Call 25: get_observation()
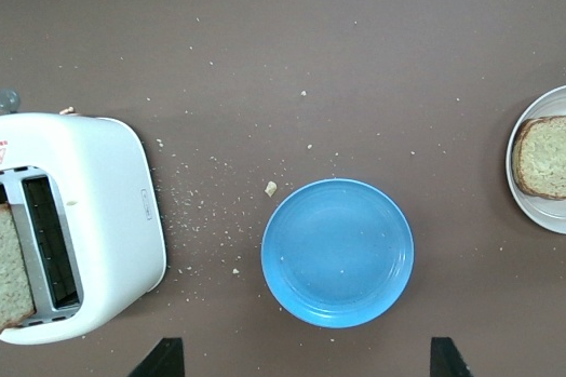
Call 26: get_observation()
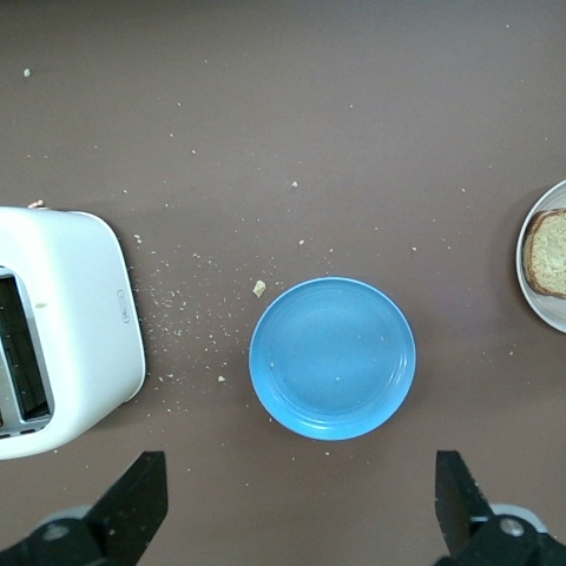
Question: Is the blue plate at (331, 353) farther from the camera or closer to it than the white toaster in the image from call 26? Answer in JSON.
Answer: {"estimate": "farther"}

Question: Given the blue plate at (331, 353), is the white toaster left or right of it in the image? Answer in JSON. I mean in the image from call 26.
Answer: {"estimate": "left"}

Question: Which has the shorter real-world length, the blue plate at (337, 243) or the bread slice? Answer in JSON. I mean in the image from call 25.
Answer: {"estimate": "bread slice"}

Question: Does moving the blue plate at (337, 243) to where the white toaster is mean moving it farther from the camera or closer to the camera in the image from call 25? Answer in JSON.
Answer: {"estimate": "closer"}

